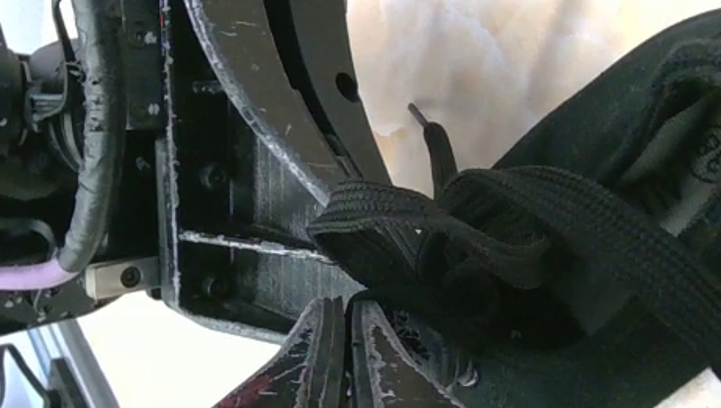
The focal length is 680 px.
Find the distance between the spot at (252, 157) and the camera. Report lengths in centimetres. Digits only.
17.9

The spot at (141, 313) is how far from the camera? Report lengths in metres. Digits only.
0.460

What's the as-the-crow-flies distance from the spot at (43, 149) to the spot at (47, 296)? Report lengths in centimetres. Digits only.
7.6

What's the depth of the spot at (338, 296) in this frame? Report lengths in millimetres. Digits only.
156

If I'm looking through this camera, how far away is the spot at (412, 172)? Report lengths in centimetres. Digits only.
24.7

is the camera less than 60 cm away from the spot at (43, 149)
Yes.

